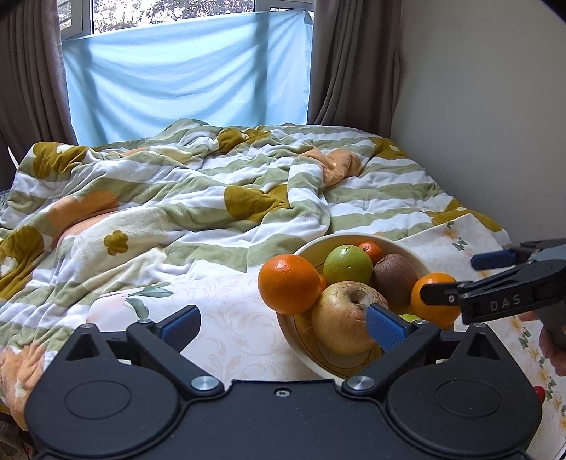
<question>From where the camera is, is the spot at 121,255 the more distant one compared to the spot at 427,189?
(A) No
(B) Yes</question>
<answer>A</answer>
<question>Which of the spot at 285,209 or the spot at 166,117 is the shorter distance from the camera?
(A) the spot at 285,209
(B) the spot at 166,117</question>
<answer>A</answer>
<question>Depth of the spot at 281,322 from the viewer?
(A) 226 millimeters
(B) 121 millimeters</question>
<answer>A</answer>
